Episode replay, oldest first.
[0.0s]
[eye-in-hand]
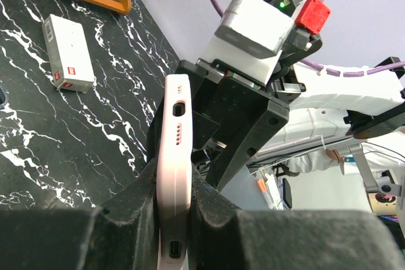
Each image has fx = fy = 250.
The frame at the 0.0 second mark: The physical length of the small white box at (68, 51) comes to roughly 12 cm.
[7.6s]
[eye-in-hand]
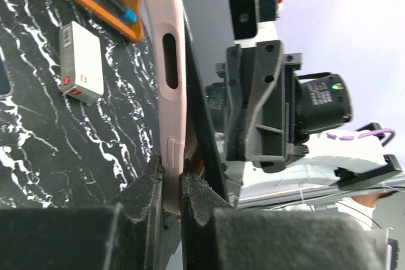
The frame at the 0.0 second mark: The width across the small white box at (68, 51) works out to 6 cm.
